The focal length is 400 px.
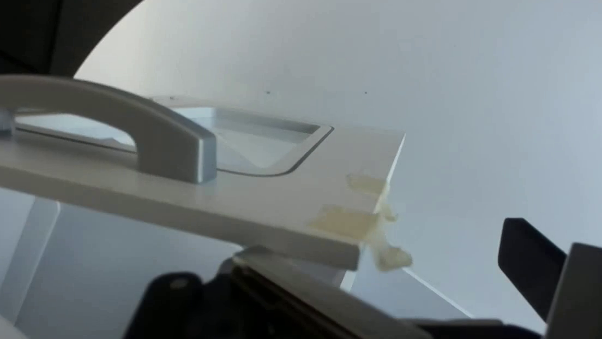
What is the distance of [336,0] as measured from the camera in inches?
17.41

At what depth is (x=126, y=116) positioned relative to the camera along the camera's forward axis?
15.0 cm

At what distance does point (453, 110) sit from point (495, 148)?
60 mm

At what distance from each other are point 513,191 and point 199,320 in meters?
0.408

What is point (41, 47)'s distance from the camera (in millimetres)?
1575

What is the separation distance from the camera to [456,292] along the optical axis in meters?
0.454

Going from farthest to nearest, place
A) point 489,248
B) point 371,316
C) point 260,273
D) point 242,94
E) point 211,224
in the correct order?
point 242,94
point 489,248
point 211,224
point 260,273
point 371,316

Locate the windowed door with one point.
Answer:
(274, 200)

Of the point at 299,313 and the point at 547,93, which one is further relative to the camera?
the point at 547,93

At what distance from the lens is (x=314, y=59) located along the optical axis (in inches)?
18.15

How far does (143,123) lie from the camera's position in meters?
0.149

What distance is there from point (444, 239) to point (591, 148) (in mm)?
173

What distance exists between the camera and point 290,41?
0.466 m

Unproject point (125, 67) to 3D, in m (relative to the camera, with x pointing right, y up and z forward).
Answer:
(-0.231, 0.134, 0.542)

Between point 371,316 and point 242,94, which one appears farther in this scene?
point 242,94

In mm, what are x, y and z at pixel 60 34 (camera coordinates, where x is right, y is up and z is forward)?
(-896, 503, 1549)

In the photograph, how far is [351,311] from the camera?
0.086 meters

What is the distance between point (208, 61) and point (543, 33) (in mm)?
372
